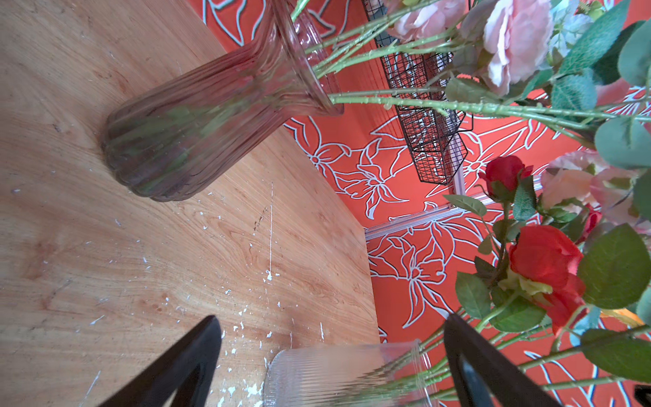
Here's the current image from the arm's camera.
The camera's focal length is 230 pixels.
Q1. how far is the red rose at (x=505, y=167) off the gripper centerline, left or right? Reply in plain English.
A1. It comes to 23.4 centimetres to the right.

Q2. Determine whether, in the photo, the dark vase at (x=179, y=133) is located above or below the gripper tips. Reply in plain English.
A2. The dark vase at (x=179, y=133) appears above the gripper tips in the photo.

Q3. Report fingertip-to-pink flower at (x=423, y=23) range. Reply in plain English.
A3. 23.6 centimetres in a straight line.

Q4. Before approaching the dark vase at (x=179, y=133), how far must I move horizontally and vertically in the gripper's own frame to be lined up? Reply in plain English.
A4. Move 12.6 centimetres to the left and 4.5 centimetres up.

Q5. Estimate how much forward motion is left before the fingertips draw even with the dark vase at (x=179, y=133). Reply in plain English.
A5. The dark vase at (x=179, y=133): 13.6 centimetres.

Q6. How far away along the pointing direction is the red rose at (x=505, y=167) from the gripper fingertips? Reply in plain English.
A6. About 22.1 centimetres along the axis.

